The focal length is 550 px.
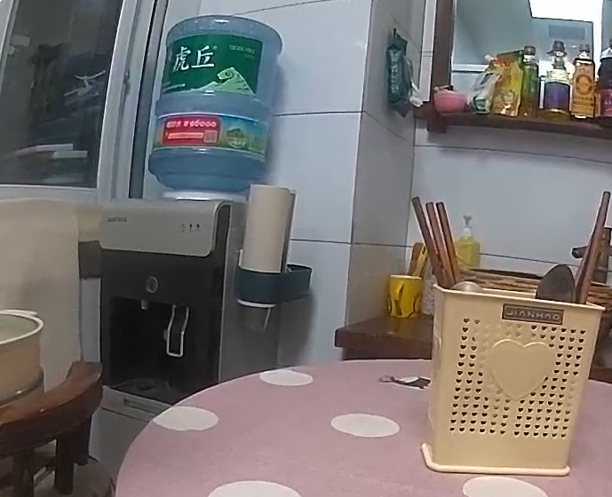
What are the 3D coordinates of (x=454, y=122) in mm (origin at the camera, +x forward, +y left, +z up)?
(1486, -405, 370)

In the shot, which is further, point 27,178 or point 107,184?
point 107,184

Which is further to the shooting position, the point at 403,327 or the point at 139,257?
the point at 403,327

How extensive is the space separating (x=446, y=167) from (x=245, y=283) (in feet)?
2.464

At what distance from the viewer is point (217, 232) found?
1026mm

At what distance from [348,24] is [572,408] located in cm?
106.0

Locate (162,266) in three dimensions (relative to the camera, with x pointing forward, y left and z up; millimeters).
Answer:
(1072, 286, -28)

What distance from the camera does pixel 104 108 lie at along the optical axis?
4.030 feet

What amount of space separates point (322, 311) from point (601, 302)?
0.613 metres

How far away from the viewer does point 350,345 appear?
44.61 inches

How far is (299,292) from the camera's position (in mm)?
1152

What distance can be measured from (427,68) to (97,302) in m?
1.102

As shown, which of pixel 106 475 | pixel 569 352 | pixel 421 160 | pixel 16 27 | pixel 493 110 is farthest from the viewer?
pixel 421 160

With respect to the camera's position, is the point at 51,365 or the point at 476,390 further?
the point at 51,365

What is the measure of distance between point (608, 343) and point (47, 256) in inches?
49.98

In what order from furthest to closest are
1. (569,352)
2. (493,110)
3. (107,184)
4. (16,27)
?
(493,110), (107,184), (16,27), (569,352)

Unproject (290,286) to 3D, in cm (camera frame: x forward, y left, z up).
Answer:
(109.9, 3.2, -7.5)

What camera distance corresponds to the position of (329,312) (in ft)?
4.034

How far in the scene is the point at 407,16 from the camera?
4.641ft

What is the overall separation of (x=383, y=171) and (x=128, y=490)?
109.6cm

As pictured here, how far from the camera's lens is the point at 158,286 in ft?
3.551

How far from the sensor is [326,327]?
1.232 m

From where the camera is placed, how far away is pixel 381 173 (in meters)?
1.349
